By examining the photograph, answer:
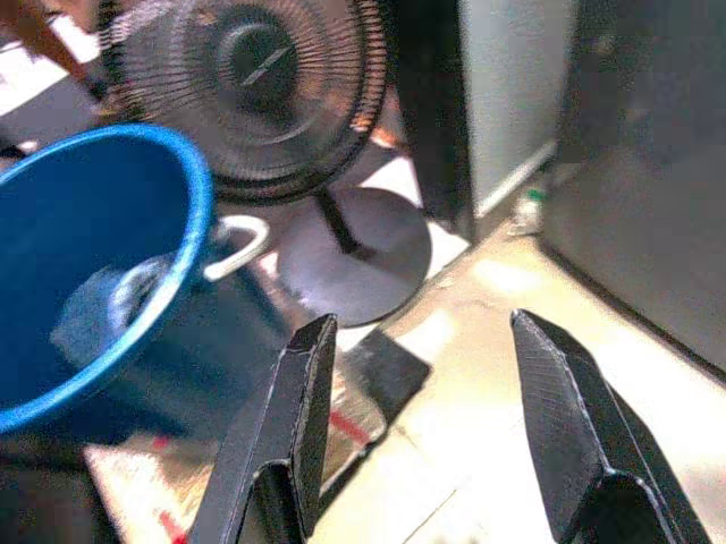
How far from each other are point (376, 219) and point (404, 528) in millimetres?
571

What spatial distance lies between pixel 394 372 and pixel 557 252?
0.38 meters

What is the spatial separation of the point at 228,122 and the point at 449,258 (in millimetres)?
521

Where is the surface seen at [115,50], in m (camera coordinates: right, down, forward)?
(-0.252, -0.224, 0.463)

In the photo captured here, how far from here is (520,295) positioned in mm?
882

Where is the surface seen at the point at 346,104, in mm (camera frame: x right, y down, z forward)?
(-24, -214, 590)

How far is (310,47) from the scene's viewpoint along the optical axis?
53.5cm

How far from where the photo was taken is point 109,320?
535 millimetres

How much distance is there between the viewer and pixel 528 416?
4.15 inches

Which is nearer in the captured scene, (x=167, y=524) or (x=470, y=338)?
(x=167, y=524)

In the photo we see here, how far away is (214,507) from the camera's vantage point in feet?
0.21

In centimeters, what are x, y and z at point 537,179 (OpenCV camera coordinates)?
(33.2, -17.8, 88.9)

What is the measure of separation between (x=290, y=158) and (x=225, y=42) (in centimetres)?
15.1

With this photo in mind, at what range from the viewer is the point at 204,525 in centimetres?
6.2

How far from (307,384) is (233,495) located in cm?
2.2

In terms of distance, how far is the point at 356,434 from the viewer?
0.69 meters

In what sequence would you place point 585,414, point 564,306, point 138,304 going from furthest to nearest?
point 564,306 > point 138,304 > point 585,414

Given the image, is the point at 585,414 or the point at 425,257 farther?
the point at 425,257

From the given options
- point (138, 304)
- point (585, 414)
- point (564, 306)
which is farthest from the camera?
point (564, 306)

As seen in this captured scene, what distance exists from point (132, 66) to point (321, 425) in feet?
1.68

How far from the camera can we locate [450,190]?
2.683 ft

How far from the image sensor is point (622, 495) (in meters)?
0.07

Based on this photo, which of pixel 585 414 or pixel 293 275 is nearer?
pixel 585 414
